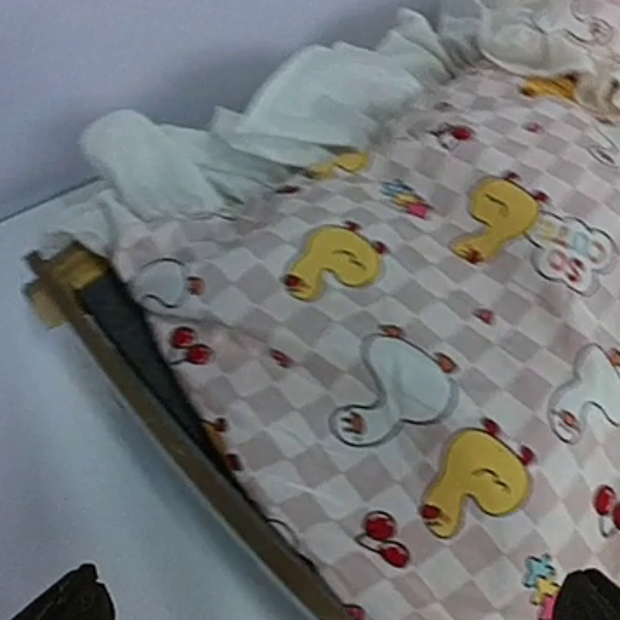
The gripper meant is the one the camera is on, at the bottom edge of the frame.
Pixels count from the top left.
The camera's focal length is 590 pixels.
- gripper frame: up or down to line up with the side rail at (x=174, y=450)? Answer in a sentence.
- To aim directly at the side rail at (x=174, y=450), the end effector must shift, in its own frame, down.
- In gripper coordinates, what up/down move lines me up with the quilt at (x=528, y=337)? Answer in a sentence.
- The TCP, moving up or down in the end effector's frame to center on the quilt at (x=528, y=337), needs to go 30 millimetres down.
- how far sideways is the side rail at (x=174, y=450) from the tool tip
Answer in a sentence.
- Centering the tool tip on the side rail at (x=174, y=450) calls for a sideways translation of 69 millimetres left.
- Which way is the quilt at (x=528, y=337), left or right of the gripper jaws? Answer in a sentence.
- Compared with the jaws, the quilt at (x=528, y=337) is off to the right.
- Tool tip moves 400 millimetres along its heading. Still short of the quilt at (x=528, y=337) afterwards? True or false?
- false
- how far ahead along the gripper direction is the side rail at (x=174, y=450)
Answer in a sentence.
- Depth-wise, along the approach, the side rail at (x=174, y=450) lies in front of the fingers by 127 millimetres.
